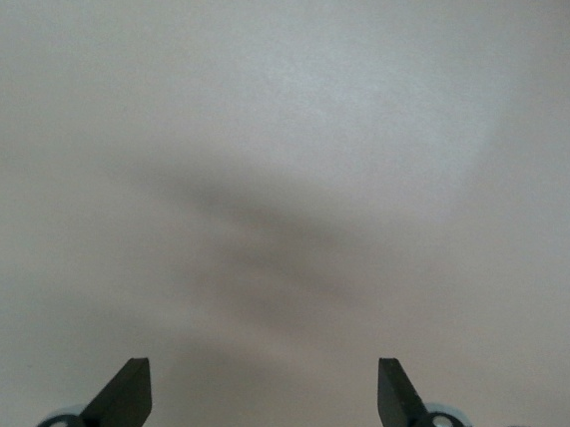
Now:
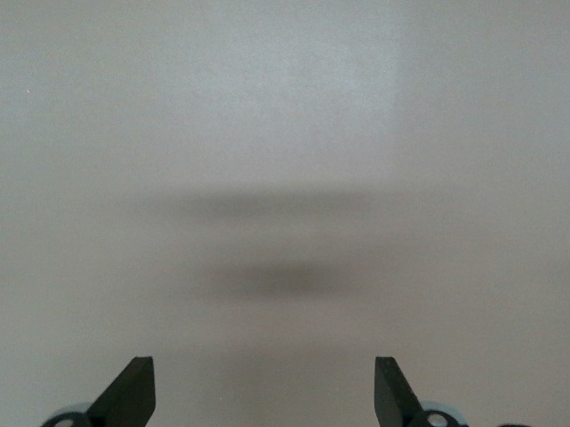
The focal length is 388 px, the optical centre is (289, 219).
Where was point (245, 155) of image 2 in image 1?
[290, 163]
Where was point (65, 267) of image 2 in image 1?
[45, 202]
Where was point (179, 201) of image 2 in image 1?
[199, 182]
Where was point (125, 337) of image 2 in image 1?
[79, 301]
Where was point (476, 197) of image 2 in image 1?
[506, 303]
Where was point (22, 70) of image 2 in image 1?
out of view
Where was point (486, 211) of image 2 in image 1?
[510, 321]
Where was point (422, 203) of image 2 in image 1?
[450, 287]
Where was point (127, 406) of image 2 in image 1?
on the gripper
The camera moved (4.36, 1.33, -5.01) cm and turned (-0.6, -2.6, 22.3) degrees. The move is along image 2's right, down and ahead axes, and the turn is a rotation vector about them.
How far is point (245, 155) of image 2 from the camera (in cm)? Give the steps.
In image 1: (290, 163)
Lens distortion: small
Corrected for the turn = (290, 163) rotated by (0.6, 2.6, -22.3) degrees = (285, 159)
Parallax in x = 285 - 245 = 40 px
Pixels from centre = 285 - 289 = -4 px
Depth = (focal length * move right - pixels from centre * move ahead) / parallax = (388 * 4.36 - (-4) * (-5.01)) / 40 = (1691.68 - 20.04) / 40 = 1671.64 / 40 = 41.8 cm
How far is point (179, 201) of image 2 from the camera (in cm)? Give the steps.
In image 1: (199, 182)
Lens distortion: small
Corrected for the turn = (199, 182) rotated by (0.6, 2.6, -22.3) degrees = (209, 212)
Parallax in x = 209 - 179 = 30 px
Pixels from centre = 209 - 289 = -80 px
Depth = (focal length * move right - pixels from centre * move ahead) / parallax = (388 * 4.36 - (-80) * (-5.01)) / 30 = (1691.68 - 400.8) / 30 = 1290.88 / 30 = 43.0 cm
